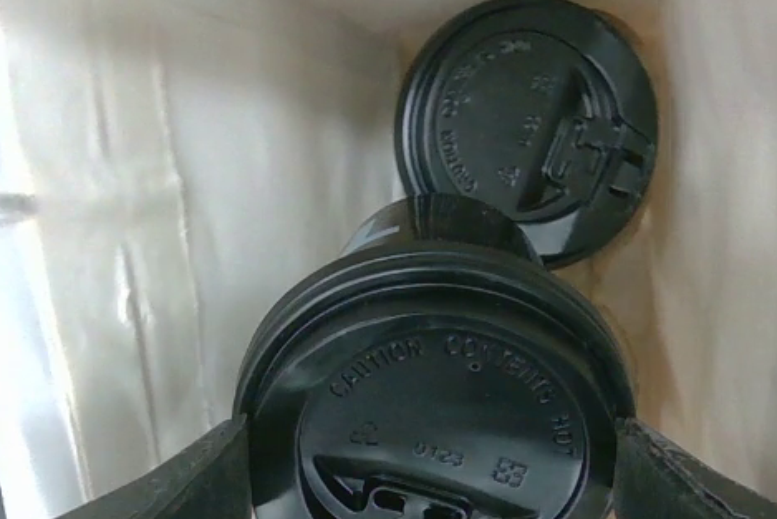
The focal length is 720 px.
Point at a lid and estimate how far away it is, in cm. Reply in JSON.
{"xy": [526, 110], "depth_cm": 22.3}
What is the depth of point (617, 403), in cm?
14.5
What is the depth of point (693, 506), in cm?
10.0
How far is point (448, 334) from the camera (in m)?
0.135
